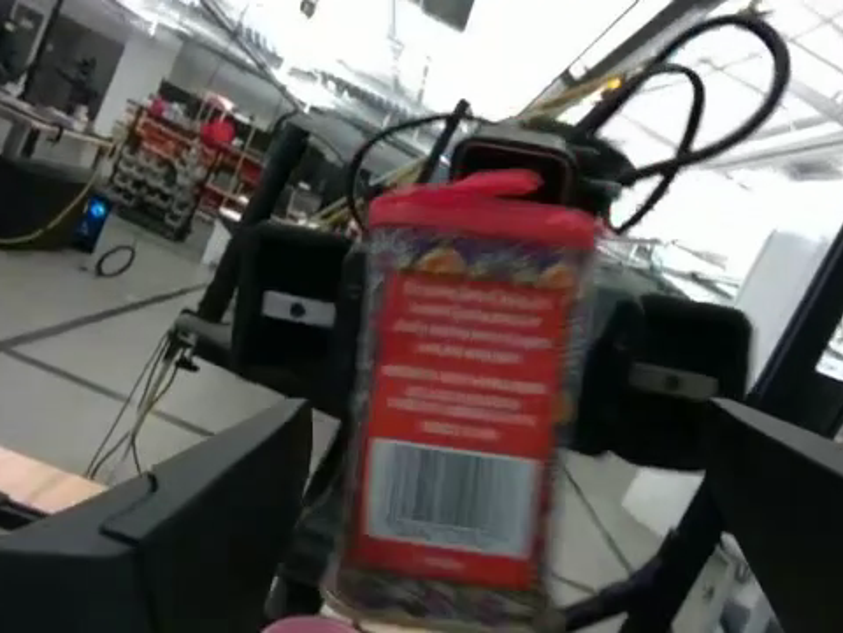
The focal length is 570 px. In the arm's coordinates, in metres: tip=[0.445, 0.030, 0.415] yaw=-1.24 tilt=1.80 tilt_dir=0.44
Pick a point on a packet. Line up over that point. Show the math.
Packet: pixel (478, 255)
Where the gripper would land: (510, 421)
Gap right in the picture ≈ -0.019 m
Gap up in the picture ≈ -0.004 m
Picture right, in the arm's axes = (cos(yaw), sin(yaw)) = (cos(-1.24), sin(-1.24)) = (0.325, -0.946)
Picture up, in the arm's axes = (-sin(yaw), cos(yaw)) = (0.946, 0.325)
Move = gap right * picture right + gap up * picture up = -0.019 * (0.325, -0.946) + (-0.004) * (0.946, 0.325) = (-0.010, 0.017) m
New position = tip + move = (0.445, 0.030) + (-0.010, 0.017) = (0.435, 0.047) m
Length of the move = sqrt((-0.010)^2 + 0.017^2) = 0.01972 m
Lined up before the move (within 0.02 m)? 0.01972 < 0.02, so yes
